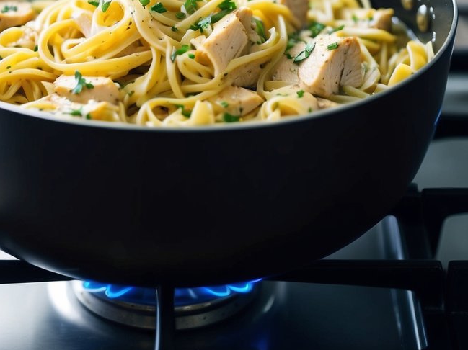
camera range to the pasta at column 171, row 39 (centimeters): 65.2
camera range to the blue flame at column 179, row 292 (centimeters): 62.1
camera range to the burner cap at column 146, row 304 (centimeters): 61.7
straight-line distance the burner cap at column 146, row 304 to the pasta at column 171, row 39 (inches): 4.7
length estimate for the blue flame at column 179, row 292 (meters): 0.075
